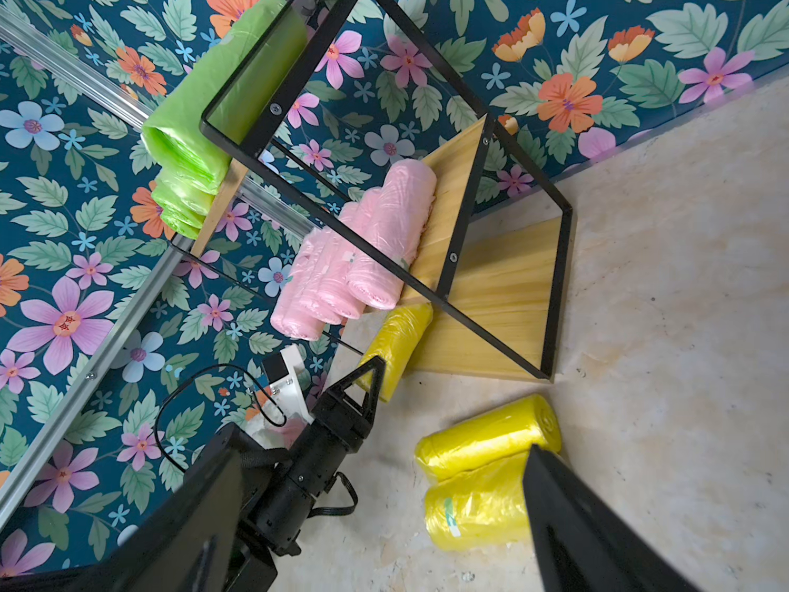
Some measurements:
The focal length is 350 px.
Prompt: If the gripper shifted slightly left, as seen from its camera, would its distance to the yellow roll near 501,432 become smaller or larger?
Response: larger

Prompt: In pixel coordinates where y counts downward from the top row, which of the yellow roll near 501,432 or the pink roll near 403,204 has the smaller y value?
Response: the pink roll

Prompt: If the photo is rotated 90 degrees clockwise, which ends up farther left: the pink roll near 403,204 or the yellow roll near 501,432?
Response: the yellow roll

